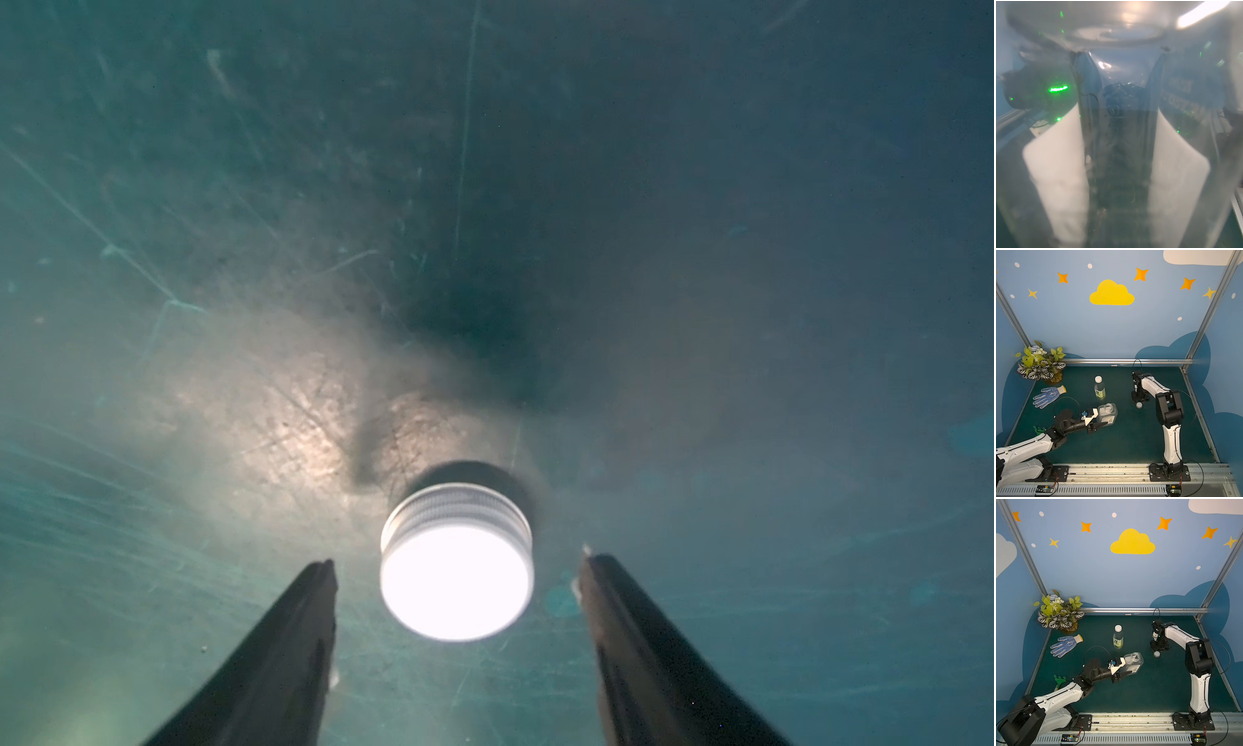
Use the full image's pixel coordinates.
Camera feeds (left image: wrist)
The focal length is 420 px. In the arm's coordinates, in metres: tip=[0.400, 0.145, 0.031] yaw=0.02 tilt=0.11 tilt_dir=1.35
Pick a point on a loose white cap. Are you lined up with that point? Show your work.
Loose white cap: pixel (456, 581)
Spot straight below the gripper: (472, 563)
Gap right in the picture ≈ -0.004 m
Gap up in the picture ≈ -0.006 m
Picture right, in the arm's axes = (cos(yaw), sin(yaw)) = (cos(0.02), sin(0.02)) = (1.000, 0.020)
Picture up, in the arm's axes = (-sin(yaw), cos(yaw)) = (-0.020, 1.000)
Move = gap right × picture right + gap up × picture up = -0.004 × (1.000, 0.020) + (-0.006) × (-0.020, 1.000) = (-0.004, -0.006) m
Goal = tip + move = (0.400, 0.145) + (-0.004, -0.006) = (0.396, 0.139) m
Length of the move = √((-0.004)² + (-0.006)²) = 0.007 m
Lined up (within 0.02 m)? 0.007 < 0.02, so yes
